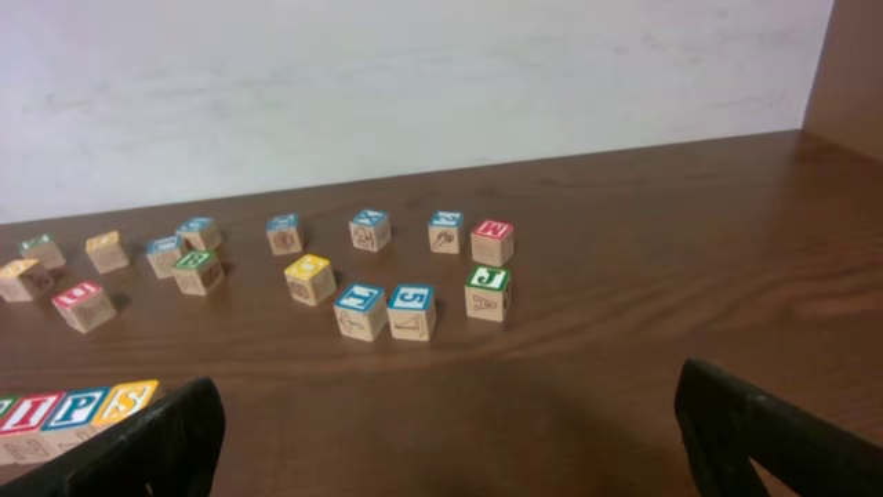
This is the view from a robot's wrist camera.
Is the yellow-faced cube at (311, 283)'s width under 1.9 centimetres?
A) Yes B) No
B
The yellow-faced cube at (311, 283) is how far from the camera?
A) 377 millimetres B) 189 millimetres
A
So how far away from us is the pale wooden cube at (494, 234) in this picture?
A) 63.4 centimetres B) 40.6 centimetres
B
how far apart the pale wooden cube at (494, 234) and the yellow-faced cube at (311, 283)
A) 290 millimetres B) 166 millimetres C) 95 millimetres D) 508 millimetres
B
